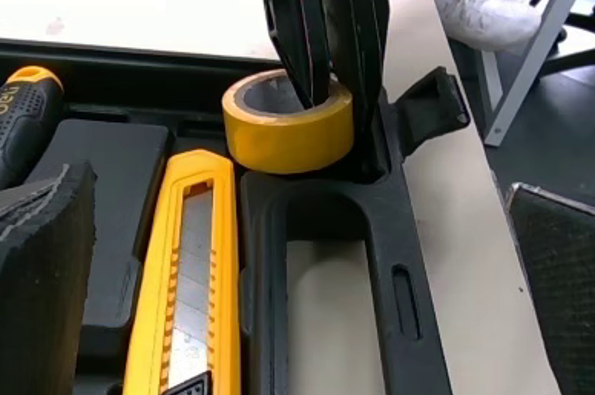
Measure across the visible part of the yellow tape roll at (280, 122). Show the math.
Physical size ≈ 4.1 cm
Edges: (224, 122), (351, 122)
Apparent size = 351 - 224 = 127 px
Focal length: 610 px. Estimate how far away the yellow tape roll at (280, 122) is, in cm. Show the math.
Distance from the camera = focal length · physical size / apparent size = 610 · 4.1 / 127 = 19.7 cm
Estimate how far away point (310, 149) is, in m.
0.192
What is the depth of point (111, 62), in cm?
22.1
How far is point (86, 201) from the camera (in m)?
0.094
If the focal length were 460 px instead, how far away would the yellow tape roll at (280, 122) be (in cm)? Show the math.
Distance from the camera = focal length · physical size / apparent size = 460 · 4.1 / 127 = 14.9 cm
